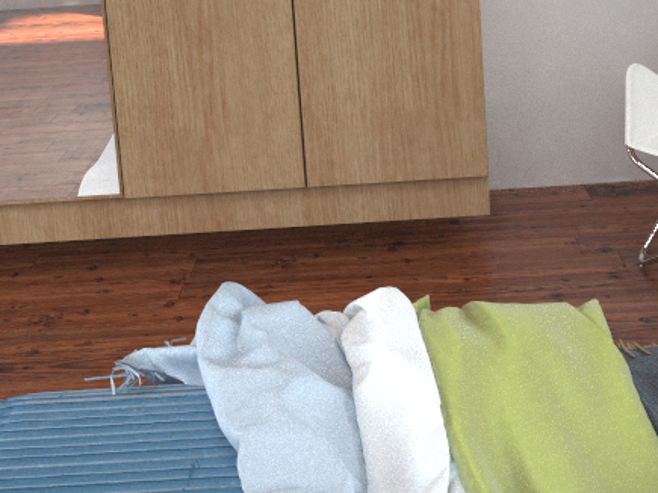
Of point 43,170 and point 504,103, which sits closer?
point 43,170

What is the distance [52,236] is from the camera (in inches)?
130

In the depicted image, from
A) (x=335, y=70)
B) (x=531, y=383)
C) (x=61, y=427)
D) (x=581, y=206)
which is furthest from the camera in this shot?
(x=581, y=206)

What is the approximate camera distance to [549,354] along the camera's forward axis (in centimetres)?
185

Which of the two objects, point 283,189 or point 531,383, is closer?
point 531,383

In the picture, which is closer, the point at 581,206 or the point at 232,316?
the point at 232,316

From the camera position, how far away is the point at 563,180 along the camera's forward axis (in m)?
3.80

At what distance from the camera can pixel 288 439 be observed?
5.65 feet

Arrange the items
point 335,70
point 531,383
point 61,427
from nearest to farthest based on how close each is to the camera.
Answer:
point 531,383 → point 61,427 → point 335,70

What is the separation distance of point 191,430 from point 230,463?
0.40 feet

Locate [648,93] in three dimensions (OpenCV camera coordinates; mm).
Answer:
(750, -356, 3068)

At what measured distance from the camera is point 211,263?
342 centimetres

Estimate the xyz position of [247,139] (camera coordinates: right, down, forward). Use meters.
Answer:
(-0.20, -0.25, 3.17)

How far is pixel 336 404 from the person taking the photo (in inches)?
72.5

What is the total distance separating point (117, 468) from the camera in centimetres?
185

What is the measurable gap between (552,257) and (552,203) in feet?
1.37

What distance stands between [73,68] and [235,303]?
126 centimetres

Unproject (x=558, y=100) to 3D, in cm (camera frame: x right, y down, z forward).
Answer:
(65, -41, 372)

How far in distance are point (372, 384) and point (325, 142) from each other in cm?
140

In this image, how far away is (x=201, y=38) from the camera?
3.09m

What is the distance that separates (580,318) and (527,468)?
437mm

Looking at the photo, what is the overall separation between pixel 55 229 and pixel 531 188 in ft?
4.44

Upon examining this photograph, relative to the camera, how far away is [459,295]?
310 cm
